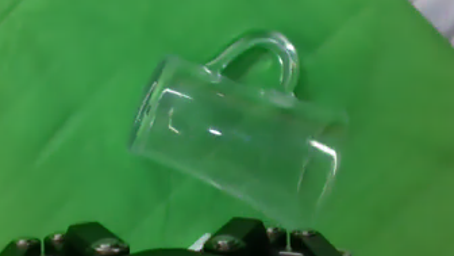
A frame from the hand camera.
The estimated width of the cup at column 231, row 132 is one hundred fifty-one millimetres.
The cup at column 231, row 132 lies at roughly four hundred fifty-six millimetres from the camera.
